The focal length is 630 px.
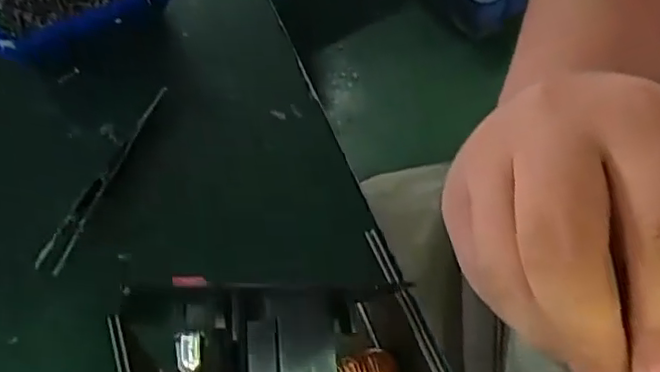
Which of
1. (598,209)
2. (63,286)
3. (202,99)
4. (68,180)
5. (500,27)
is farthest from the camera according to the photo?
(500,27)

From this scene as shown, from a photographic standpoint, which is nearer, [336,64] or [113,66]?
[113,66]

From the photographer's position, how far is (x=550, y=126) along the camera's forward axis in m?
0.171

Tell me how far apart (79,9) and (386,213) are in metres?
0.244

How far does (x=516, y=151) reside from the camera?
0.177m

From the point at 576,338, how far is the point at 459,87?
4.218ft

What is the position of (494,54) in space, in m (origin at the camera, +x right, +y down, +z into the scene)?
(0.374, -0.299, 1.425)

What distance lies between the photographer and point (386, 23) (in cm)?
145.2

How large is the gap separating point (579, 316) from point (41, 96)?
311mm

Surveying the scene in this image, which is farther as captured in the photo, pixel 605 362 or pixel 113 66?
pixel 113 66

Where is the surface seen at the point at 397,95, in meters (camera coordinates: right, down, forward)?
(0.151, -0.203, 1.405)

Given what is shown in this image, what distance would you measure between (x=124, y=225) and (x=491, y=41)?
127.8 cm

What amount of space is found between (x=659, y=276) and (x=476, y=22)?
4.490 ft

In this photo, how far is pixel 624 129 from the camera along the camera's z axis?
16.5 centimetres

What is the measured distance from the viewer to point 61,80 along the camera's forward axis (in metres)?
0.362

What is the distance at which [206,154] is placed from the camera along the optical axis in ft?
1.064

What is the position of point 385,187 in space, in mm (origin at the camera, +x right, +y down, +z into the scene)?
(43, 1, 486)

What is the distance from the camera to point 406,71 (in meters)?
1.429

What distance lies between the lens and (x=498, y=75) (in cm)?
140.4

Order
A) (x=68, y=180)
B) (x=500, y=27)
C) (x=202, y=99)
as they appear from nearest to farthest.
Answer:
(x=68, y=180) → (x=202, y=99) → (x=500, y=27)

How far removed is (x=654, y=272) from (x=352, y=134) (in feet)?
3.940

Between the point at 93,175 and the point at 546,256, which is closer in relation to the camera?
the point at 546,256

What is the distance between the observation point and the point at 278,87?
0.360 meters
